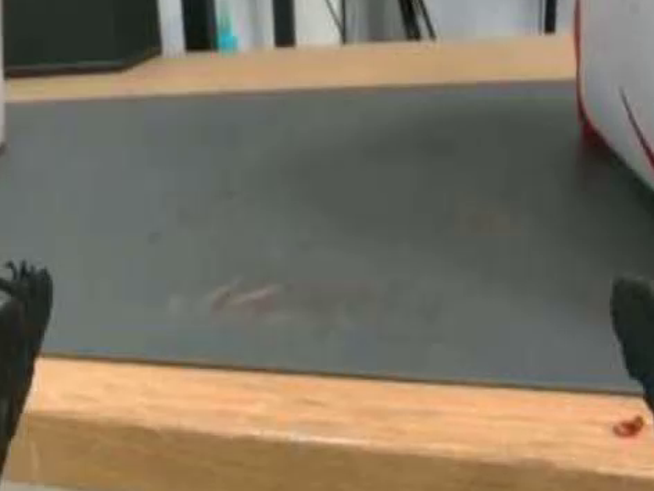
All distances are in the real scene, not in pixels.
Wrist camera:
Measured point to point, pixel (460, 405) and pixel (186, 31) are 0.905 meters apart.
From the camera, pixel (186, 31) is more distant than pixel (402, 466) by 0.832 meters.
Relative to the camera, pixel (237, 235) sits at a depth of 0.340 meters.
Seen from the camera, pixel (460, 405) lies at a depth of 0.219 meters.
The camera sees pixel (381, 27) at a depth of 2.910 meters.
Of the pair pixel (247, 480) and pixel (639, 308), the one farther out is pixel (247, 480).
